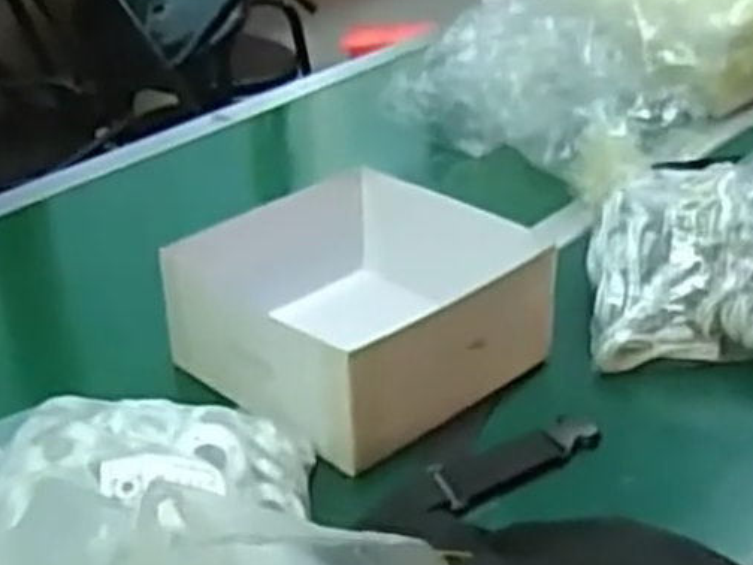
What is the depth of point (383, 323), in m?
0.76
